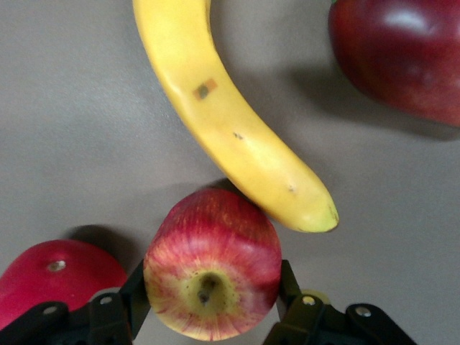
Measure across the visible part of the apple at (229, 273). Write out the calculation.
Real size: about 6.4 cm
Opposite edges: (154, 236), (276, 297)
Apparent size = sqrt((276 - 154)^2 + (297 - 236)^2) = 136 px
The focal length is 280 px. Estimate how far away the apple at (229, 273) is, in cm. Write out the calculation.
Depth = focal length * real size / apparent size = 280 * 6.4 / 136 = 13.2 cm
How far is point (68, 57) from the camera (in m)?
0.165
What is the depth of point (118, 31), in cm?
15.9
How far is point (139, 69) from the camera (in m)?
0.164
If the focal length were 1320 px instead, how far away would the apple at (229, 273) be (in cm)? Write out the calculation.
Depth = focal length * real size / apparent size = 1320 * 6.4 / 136 = 62.1 cm
